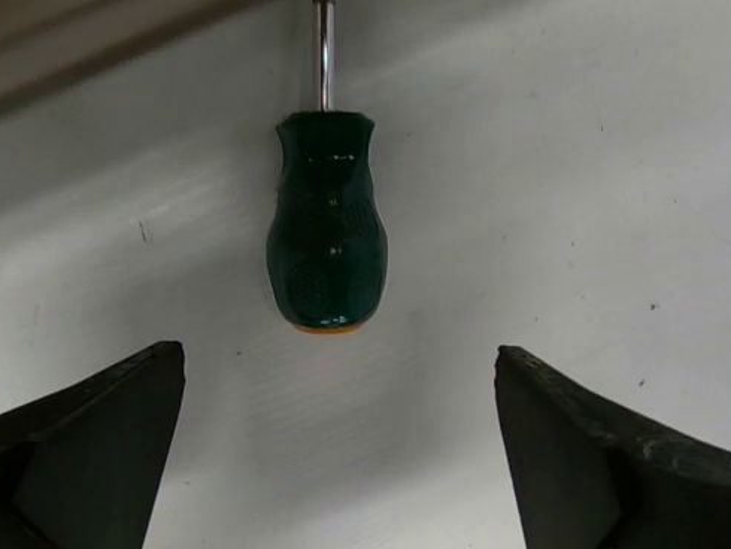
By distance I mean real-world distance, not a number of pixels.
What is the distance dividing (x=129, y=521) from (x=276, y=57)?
4.75 inches

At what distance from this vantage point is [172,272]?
0.571ft

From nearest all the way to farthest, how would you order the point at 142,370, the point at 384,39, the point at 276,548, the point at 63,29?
the point at 142,370
the point at 63,29
the point at 384,39
the point at 276,548

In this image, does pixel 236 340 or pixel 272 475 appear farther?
pixel 272 475

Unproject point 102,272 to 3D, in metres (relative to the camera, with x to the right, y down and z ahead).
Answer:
(-0.076, -0.001, 0.168)

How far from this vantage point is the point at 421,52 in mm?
172

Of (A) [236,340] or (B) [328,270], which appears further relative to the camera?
(A) [236,340]

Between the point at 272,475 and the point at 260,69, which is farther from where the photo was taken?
the point at 272,475

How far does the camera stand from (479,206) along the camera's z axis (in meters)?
0.19

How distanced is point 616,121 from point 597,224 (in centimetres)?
3.5

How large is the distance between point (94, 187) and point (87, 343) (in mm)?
48

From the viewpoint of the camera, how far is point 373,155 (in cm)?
17.9

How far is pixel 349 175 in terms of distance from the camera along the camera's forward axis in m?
0.15

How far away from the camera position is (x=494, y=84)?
0.18 metres

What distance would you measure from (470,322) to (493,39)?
9.3 centimetres

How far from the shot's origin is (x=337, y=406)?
20.6 centimetres

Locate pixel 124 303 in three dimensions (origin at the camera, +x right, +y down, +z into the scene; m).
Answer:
(-0.072, 0.009, 0.173)

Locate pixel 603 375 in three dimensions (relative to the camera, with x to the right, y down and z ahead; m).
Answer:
(0.096, 0.041, 0.235)

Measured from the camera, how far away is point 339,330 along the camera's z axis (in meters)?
0.16

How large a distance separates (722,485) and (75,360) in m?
0.17

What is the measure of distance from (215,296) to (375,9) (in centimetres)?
9.5

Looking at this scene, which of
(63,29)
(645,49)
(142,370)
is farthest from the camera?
(645,49)

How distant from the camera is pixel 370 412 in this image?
0.21 meters
